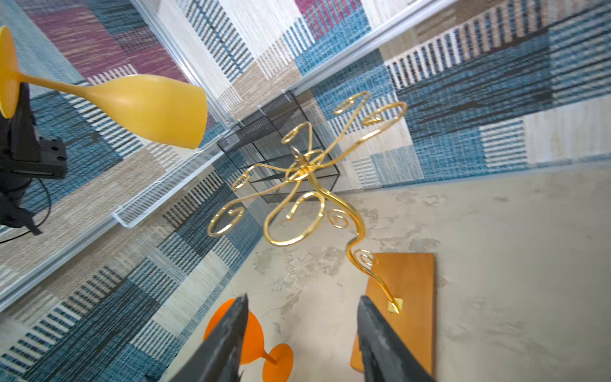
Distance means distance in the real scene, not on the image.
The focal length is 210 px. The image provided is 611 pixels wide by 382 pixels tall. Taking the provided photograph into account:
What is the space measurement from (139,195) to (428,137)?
83.8 cm

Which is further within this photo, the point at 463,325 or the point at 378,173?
the point at 378,173

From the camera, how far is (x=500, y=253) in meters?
0.37

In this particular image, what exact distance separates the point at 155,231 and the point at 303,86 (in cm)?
63.1

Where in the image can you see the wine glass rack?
(304, 172)

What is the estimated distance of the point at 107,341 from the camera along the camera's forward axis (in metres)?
0.60

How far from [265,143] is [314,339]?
2.199 feet

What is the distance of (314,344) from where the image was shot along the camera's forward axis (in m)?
0.43

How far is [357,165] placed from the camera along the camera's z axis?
0.72 meters

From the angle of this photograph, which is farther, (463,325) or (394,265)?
(394,265)

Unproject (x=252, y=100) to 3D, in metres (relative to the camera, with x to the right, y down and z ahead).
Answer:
(-0.178, -0.295, 0.770)

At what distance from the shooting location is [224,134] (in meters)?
0.81

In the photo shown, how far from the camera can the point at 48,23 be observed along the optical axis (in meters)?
0.58

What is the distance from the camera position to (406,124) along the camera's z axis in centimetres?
56.5

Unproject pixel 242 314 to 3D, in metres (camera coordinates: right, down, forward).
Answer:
(-0.024, 0.047, 0.086)

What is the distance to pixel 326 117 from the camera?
0.68m

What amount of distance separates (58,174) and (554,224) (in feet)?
2.46
